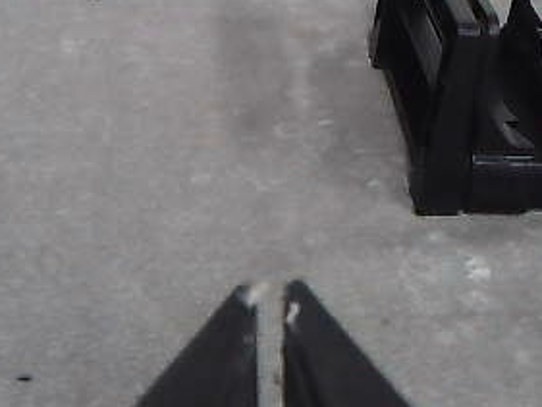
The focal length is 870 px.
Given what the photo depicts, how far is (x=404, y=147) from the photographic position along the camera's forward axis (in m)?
0.361

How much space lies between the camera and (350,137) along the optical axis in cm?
36.3

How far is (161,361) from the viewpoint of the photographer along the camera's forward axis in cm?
26.7

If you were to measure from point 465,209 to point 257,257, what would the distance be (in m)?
0.083

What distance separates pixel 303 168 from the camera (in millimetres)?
344

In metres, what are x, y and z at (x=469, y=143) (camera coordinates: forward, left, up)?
(0.312, -0.071, 0.021)

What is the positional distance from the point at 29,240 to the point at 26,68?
0.114 meters

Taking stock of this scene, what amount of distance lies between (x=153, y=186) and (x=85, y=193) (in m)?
0.025

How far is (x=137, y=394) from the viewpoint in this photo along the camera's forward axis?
25.8 centimetres

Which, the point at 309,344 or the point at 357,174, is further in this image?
the point at 357,174

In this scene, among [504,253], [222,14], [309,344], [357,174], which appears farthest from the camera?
[222,14]

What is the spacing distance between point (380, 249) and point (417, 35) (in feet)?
0.317

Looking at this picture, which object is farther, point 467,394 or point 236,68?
point 236,68

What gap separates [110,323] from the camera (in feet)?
0.910

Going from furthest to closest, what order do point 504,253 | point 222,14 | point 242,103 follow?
point 222,14
point 242,103
point 504,253

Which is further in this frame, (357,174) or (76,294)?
(357,174)

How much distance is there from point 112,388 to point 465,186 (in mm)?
146

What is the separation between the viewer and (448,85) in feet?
0.970

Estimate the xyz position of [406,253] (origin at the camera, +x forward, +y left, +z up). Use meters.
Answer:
(0.310, -0.047, -0.017)

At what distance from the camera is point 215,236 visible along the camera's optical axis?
31.1 cm

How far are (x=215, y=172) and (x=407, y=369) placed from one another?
0.364 ft

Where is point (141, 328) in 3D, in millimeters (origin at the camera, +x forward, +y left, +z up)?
(276, 40, -38)

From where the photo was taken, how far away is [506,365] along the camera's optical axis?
0.276 m
